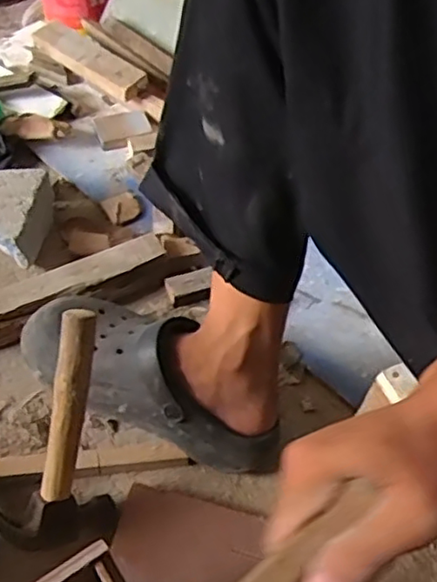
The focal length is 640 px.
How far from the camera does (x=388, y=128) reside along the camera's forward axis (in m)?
0.414

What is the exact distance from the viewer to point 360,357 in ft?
2.446

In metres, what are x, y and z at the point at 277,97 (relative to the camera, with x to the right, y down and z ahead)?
(0.039, -0.134, 0.455)

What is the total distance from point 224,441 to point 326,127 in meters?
0.309

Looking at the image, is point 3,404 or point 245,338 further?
point 3,404

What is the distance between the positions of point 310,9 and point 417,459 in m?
0.273

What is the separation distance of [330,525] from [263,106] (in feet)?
0.936

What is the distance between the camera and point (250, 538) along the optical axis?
593 mm

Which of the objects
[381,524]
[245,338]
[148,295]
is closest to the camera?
[381,524]

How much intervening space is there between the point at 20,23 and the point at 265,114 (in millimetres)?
895

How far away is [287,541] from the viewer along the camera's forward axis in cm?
30.5

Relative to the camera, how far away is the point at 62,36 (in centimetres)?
100.9

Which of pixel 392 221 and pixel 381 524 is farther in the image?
pixel 392 221

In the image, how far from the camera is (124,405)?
0.618 metres

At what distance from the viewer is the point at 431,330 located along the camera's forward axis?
0.423 metres

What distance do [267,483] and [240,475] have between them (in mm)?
27

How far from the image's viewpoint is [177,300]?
2.470 feet

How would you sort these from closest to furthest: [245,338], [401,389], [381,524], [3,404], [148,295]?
[381,524]
[401,389]
[245,338]
[3,404]
[148,295]

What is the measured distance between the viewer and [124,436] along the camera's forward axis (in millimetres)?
660

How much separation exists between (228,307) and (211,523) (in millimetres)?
204

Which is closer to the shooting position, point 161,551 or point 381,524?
point 381,524

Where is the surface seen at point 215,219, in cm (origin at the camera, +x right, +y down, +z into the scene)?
(-0.4, -5.9, 54.0)

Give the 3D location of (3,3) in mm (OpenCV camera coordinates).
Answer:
(-403, -540, 1178)
